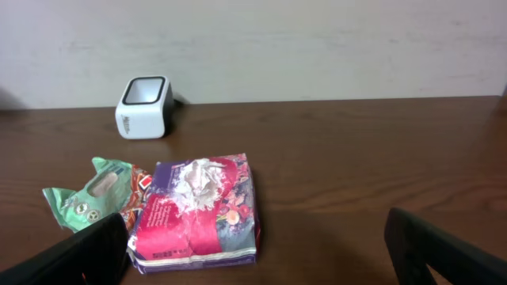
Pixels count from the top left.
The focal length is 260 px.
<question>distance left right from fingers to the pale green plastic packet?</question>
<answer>Left 191 millimeters</answer>
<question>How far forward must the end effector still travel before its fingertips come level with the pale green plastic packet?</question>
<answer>155 millimeters</answer>
